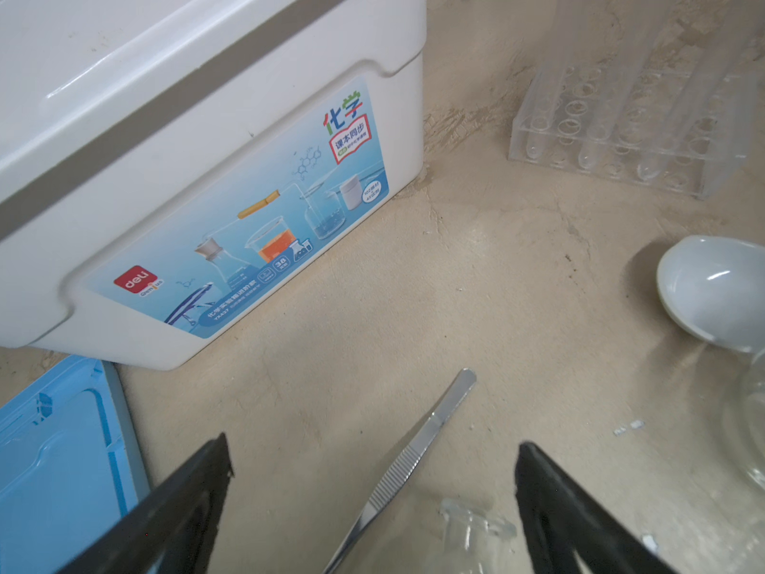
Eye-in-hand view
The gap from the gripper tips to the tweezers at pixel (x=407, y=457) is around 112mm.
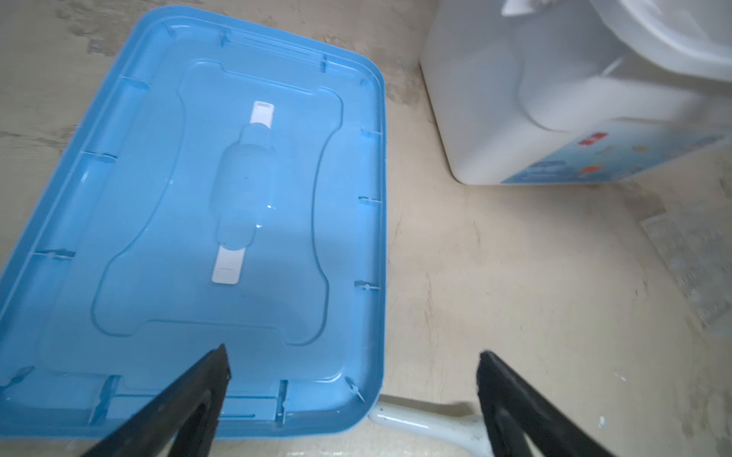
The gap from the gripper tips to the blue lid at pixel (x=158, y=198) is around 195mm.
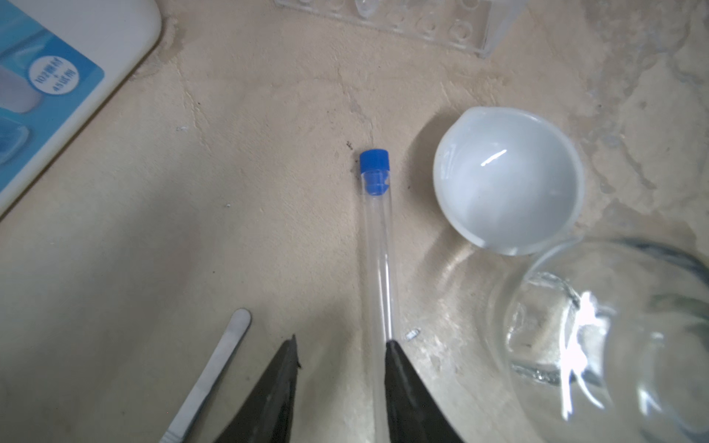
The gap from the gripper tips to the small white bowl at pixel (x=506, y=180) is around 112mm.
